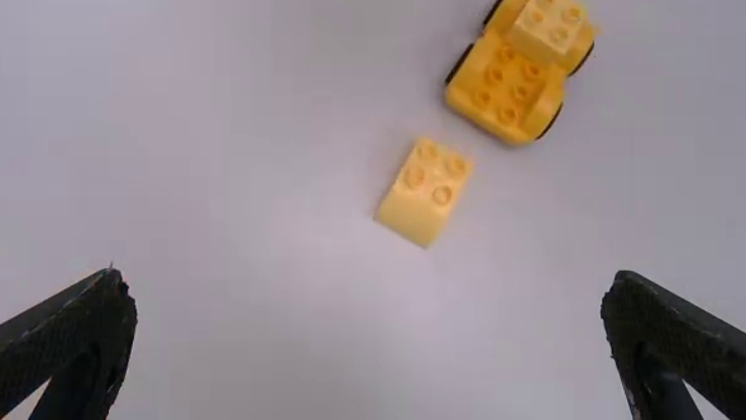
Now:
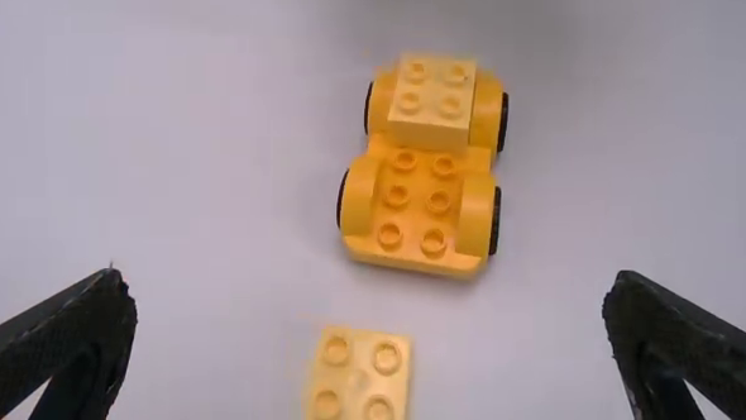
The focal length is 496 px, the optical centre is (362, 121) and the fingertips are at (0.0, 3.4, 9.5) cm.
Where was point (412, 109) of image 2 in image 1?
[534, 25]
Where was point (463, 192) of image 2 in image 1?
[541, 95]
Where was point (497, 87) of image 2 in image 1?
[591, 36]
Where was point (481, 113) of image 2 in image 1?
[575, 47]
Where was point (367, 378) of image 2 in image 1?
[441, 174]
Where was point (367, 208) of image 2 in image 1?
[477, 76]
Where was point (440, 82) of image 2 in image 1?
[559, 16]
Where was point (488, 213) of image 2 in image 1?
[550, 115]
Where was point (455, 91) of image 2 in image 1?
[567, 26]
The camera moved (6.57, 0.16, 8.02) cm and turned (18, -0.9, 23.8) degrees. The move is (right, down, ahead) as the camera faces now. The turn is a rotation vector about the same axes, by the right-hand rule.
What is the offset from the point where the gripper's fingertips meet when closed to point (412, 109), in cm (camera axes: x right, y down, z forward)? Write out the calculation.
Match in image 1: (534, 25)
Lens distortion: small
Without the rotation = (534, 25) rotated by (-18, 0.9, -23.8) degrees = (516, 116)
Shift in x = 516 - 412 = 104 px
Pixels from centre = 516 - 362 = 154 px
Depth = (focal length * move right - pixels from centre * move ahead) / shift = (496 * 6.57 - 154 * 8.02) / 104 = (3258.72 - 1235.08) / 104 = 2023.64 / 104 = 19.5 cm
Right of the camera = (x - centre x) * depth / focal length = (412 - 362) * 19.5 / 496 = 2.0 cm
Down from the camera = (y - centre y) * depth / focal length = (109 - 121) * 19.5 / 496 = -0.5 cm
From the fingertips = (right, down, depth) - fingertips = (2.0, -0.5, 19.5) - (0.0, 3.4, 9.5) = (2.0, -3.9, 10.0) cm
Would the fingertips close on that exact spot? no
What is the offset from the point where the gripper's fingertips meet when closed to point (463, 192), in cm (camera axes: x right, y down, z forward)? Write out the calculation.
Match in image 1: (541, 95)
Lens distortion: small
Without the rotation = (541, 95) rotated by (-18, 0.9, -23.8) degrees = (558, 175)
Shift in x = 558 - 463 = 95 px
Pixels from centre = 558 - 362 = 196 px
Depth = (focal length * move right - pixels from centre * move ahead) / shift = (496 * 6.57 - 196 * 8.02) / 95 = (3258.72 - 1571.92) / 95 = 1686.8 / 95 = 17.8 cm
Right of the camera = (x - centre x) * depth / focal length = (463 - 362) * 17.8 / 496 = 3.6 cm
Down from the camera = (y - centre y) * depth / focal length = (192 - 121) * 17.8 / 496 = 2.5 cm
From the fingertips = (right, down, depth) - fingertips = (3.6, 2.5, 17.8) - (0.0, 3.4, 9.5) = (3.6, -0.9, 8.3) cm
Would the fingertips close on that exact spot? no
